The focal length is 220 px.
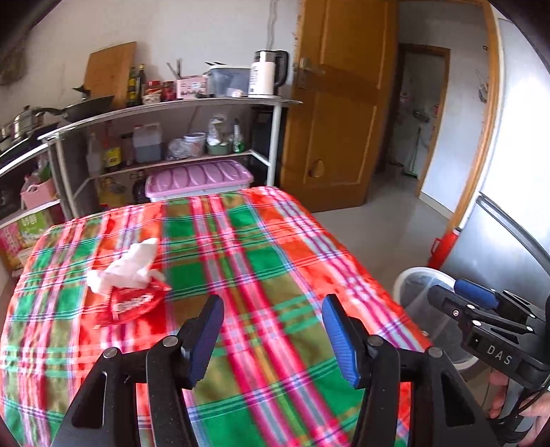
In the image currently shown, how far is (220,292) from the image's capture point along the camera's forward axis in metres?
0.239

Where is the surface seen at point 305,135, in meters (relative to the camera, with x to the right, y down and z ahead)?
(0.171, -0.499, 1.146)

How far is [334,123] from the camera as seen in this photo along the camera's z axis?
1170 mm

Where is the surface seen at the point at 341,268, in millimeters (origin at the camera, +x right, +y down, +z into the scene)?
(94, 62, 290)

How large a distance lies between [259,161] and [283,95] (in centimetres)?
41.9

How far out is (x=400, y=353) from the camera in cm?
6.2

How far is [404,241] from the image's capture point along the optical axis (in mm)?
1356

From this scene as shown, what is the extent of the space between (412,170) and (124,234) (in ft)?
13.034

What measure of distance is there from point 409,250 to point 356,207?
565 millimetres

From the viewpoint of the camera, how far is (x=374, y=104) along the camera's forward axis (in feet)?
3.938

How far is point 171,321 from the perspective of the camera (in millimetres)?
194

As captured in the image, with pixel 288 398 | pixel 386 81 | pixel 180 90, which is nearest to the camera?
pixel 288 398

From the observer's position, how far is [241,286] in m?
0.252

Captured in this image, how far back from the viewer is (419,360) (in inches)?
2.26

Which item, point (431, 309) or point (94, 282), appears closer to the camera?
point (94, 282)

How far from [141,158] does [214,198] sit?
2.857 ft

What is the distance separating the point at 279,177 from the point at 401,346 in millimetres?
1152

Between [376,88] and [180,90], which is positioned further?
[376,88]

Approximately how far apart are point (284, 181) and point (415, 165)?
10.148 feet

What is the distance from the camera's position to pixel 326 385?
6.03 inches

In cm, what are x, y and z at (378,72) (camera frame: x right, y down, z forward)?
(67.9, -102.5, 105.9)

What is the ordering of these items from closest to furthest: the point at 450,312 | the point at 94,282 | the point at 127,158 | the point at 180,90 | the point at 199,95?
the point at 450,312 < the point at 94,282 < the point at 199,95 < the point at 180,90 < the point at 127,158

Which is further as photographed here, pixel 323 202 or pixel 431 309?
pixel 323 202
